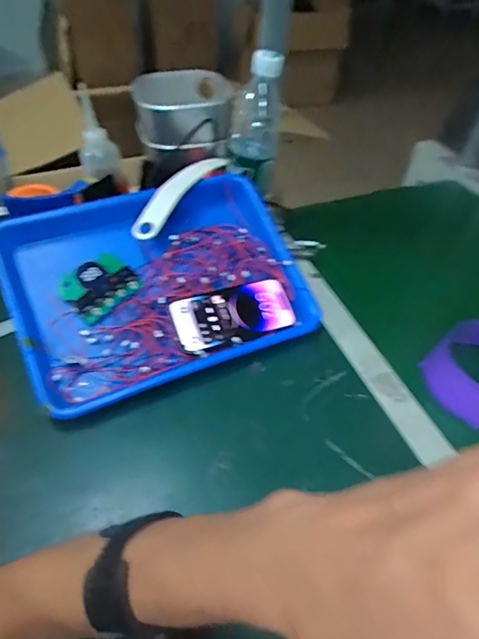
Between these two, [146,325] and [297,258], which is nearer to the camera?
[146,325]

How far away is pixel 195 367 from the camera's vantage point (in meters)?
0.471

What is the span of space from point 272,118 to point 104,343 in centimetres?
35.8

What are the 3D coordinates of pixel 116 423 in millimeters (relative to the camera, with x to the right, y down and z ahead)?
(-131, 111, 449)

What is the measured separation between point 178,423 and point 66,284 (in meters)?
0.209

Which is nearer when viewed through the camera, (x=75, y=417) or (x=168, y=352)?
(x=75, y=417)

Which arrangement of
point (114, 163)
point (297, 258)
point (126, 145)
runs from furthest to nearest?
point (126, 145) → point (114, 163) → point (297, 258)

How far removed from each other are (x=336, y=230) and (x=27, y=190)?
48.8 centimetres

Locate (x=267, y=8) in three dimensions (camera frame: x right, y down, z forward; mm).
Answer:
(34, -370, 560)

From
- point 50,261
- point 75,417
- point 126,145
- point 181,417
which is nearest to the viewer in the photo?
point 75,417

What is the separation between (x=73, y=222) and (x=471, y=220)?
735 mm

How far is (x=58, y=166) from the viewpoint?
0.800 m

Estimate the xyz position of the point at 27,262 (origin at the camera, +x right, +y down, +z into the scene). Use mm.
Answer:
(-250, -65, 523)

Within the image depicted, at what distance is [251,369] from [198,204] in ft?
0.762

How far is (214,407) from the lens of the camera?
1.579 ft

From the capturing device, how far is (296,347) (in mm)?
505

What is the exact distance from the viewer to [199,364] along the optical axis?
0.474 meters

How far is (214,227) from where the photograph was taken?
0.583 m

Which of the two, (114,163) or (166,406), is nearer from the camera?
(166,406)

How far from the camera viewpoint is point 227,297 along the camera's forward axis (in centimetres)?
52.9

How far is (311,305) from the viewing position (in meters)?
0.530

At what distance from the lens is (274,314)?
0.536m

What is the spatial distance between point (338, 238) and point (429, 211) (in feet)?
0.796
